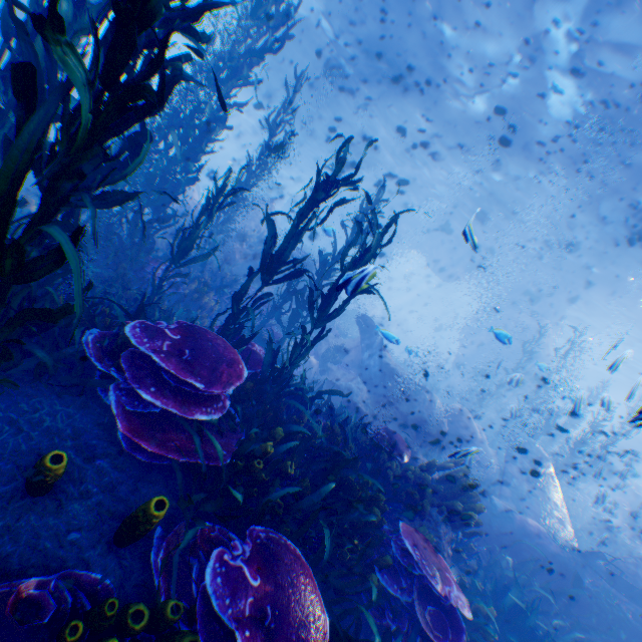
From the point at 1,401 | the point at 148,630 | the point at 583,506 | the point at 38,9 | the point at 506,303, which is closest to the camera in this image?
the point at 148,630

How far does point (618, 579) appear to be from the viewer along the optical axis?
779cm

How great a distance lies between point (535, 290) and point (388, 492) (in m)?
28.5

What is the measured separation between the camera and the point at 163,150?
6910mm

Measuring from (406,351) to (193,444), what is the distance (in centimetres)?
961

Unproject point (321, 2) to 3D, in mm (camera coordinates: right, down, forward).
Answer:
(22, -14046, 14156)

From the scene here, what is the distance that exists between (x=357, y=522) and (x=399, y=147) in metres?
22.9

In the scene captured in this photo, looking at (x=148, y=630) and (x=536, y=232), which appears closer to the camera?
(x=148, y=630)

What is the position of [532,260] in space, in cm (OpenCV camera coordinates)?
(1577, -453, 2397)

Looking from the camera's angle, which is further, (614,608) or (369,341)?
(369,341)

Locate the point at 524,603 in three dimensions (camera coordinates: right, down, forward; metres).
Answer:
(3.41, 4.74, 5.38)

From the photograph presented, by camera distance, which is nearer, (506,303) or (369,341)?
(369,341)

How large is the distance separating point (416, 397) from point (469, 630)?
7.76 meters

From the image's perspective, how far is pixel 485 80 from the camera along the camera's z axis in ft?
40.3

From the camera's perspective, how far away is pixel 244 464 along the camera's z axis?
350 centimetres

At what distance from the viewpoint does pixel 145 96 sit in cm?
170

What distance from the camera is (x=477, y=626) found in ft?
15.6

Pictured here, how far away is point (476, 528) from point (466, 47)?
50.9ft

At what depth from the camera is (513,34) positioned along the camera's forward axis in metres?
10.1

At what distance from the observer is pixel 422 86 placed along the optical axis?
48.6ft

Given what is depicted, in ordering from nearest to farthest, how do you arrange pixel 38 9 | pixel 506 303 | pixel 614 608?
1. pixel 38 9
2. pixel 614 608
3. pixel 506 303

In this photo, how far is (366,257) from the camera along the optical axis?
14.5 feet

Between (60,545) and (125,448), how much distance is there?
78cm
